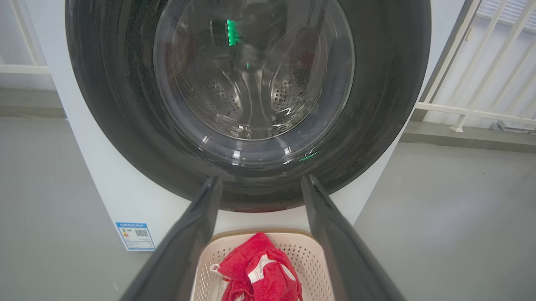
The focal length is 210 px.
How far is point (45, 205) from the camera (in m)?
0.624
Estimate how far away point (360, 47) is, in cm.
28.0
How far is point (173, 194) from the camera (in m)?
0.429
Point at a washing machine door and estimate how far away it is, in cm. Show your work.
Position in the image: (377, 92)
Endpoints: (88, 106), (413, 106)
Span in pixels = 413 - 88 = 325 px
True span: about 47.3 cm
Distance from the camera = focal length * true span / span in pixels = 210 * 47.3 / 325 = 30.6 cm
